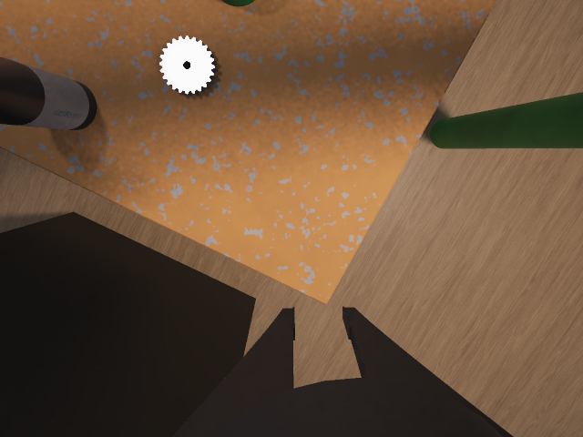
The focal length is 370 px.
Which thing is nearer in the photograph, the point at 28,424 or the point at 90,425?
the point at 28,424

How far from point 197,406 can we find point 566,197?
48.55 inches

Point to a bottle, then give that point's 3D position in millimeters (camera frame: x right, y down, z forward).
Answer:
(43, 98), at (-196, -95, 296)

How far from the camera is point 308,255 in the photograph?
0.41 m

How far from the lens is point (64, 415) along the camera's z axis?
54.1cm

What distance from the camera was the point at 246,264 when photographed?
1.344ft

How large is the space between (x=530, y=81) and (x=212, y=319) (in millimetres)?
1157

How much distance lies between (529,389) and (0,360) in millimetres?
1529

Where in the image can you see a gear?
(180, 62)

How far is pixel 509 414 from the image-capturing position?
1333mm

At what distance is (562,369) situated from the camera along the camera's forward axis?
1.30m

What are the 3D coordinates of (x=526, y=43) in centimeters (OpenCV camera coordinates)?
(69.6, -51.8, 110.8)

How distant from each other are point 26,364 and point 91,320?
0.17 m

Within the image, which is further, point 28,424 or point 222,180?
point 28,424

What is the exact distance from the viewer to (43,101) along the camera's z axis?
297 millimetres

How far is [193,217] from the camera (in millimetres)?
400

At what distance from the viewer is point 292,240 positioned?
1.330 ft

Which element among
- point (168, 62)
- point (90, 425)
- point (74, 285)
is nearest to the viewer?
point (168, 62)

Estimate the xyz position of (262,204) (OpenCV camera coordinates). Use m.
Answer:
(-0.030, -0.015, 0.398)
